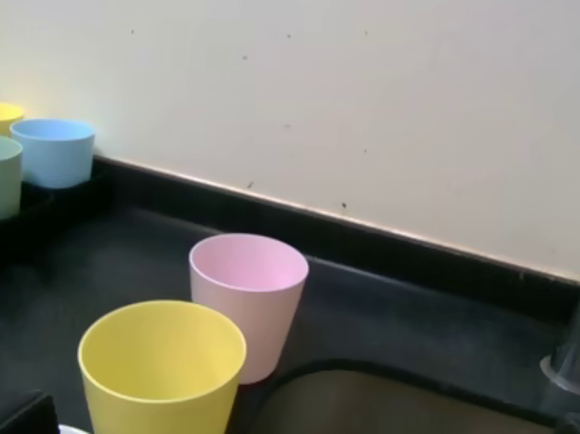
<question>The pink cup located at x=248, y=266 left of the gripper? Reply YES or NO.</question>
<answer>YES.</answer>
<question>How far away from the fingertips is the yellow cup located at x=161, y=349?</question>
<answer>Roughly 7.9 inches.</answer>
<question>how far ahead along the gripper direction is the pink cup located at x=248, y=266</question>
<answer>Around 9.4 inches forward.</answer>
